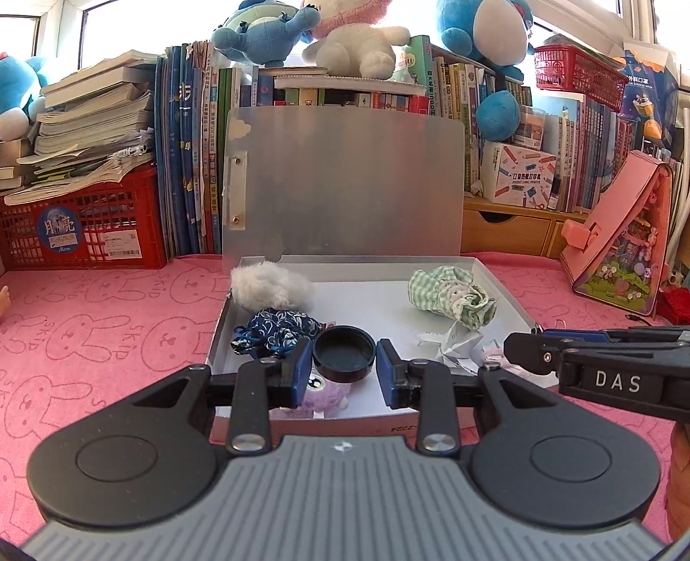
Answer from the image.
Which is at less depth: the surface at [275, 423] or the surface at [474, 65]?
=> The surface at [275, 423]
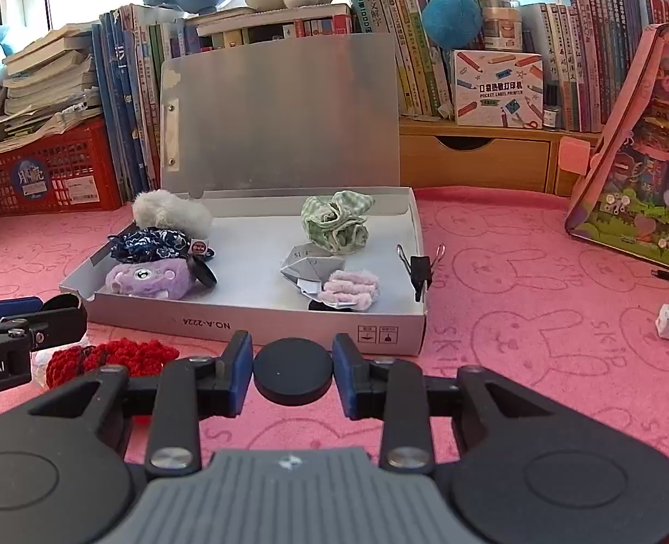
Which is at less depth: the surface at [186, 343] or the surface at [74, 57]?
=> The surface at [186, 343]
